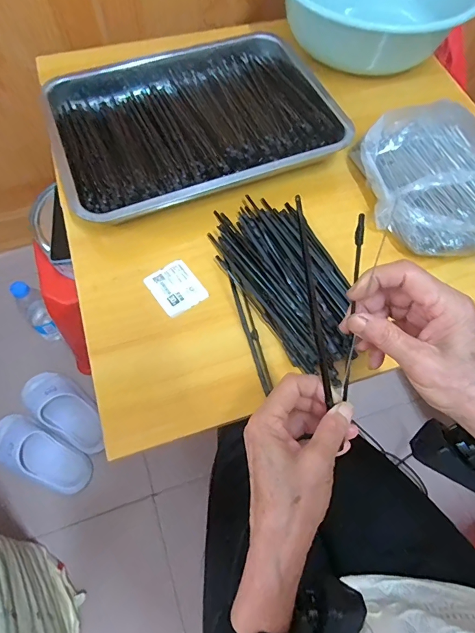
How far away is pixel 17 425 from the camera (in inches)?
31.61

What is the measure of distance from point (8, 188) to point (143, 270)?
62.8 centimetres

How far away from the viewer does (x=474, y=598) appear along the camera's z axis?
0.357 m

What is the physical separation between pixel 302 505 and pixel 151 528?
65.0cm

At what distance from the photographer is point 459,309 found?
0.801ft

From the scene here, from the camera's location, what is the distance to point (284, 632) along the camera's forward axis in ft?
0.766

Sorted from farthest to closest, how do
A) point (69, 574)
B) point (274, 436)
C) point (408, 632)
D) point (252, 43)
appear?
point (69, 574)
point (252, 43)
point (408, 632)
point (274, 436)

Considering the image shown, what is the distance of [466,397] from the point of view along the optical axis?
243mm

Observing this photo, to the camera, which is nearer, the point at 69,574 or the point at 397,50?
the point at 397,50

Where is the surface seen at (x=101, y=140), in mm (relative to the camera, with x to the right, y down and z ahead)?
(-167, -217, 480)

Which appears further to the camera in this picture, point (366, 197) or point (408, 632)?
point (366, 197)

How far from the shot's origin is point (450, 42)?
0.756m

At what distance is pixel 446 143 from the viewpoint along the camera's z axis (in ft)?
1.559

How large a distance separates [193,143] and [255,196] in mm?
105

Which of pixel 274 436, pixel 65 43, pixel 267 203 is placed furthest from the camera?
pixel 65 43

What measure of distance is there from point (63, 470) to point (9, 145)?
2.166 feet

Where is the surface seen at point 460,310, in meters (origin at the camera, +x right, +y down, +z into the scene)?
(0.139, -0.003, 0.244)

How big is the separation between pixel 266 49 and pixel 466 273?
41.0 centimetres

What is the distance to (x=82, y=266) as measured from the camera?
437 millimetres

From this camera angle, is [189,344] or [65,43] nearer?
[189,344]

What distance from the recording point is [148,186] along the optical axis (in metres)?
0.443

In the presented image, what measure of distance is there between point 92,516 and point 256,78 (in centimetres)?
82.5

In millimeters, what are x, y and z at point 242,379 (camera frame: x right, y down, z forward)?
(5, 63, 387)
